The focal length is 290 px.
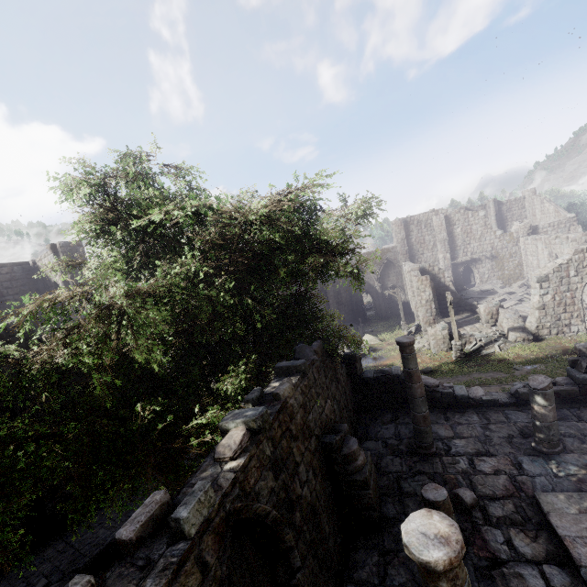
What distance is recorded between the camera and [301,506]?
5.61 metres

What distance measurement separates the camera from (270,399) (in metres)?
6.16

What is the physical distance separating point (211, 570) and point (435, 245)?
42.7 m

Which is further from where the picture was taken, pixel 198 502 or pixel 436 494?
pixel 436 494

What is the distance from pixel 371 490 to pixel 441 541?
16.8 feet

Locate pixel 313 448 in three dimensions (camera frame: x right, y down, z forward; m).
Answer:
(0.46, 3.62, 6.83)

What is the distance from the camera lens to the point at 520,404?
11180 millimetres

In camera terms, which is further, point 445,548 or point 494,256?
point 494,256

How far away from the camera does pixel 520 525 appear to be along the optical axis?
22.8 feet

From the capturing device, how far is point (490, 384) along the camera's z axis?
1647cm

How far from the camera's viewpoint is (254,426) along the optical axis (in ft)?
16.0

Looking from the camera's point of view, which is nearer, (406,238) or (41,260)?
(41,260)

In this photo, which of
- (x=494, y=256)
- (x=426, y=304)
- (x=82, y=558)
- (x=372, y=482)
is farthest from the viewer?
(x=494, y=256)

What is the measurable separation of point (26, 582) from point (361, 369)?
14.4m

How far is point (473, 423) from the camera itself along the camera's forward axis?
426 inches

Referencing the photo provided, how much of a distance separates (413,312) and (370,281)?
810 centimetres

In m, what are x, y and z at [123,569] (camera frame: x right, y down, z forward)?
(-1.71, 2.78, 2.96)

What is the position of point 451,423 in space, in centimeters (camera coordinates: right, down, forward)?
(599, 491, 1111)

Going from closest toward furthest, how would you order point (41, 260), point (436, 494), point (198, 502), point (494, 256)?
point (198, 502) → point (436, 494) → point (41, 260) → point (494, 256)

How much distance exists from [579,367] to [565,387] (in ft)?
2.88

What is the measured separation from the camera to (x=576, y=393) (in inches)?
412

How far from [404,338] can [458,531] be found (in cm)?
689

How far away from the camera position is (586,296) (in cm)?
2639
